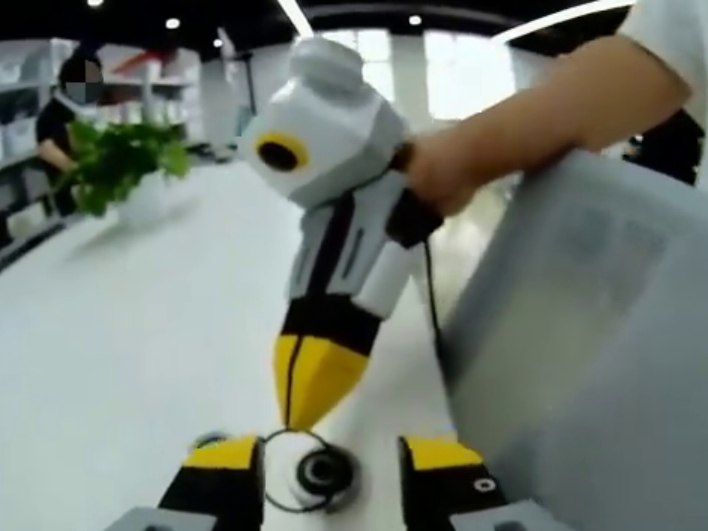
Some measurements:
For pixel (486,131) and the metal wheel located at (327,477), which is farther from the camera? pixel (486,131)
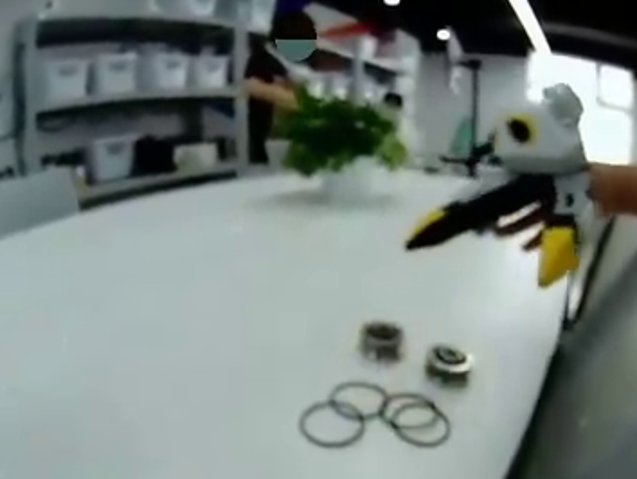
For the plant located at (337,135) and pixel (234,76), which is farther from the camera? pixel (234,76)
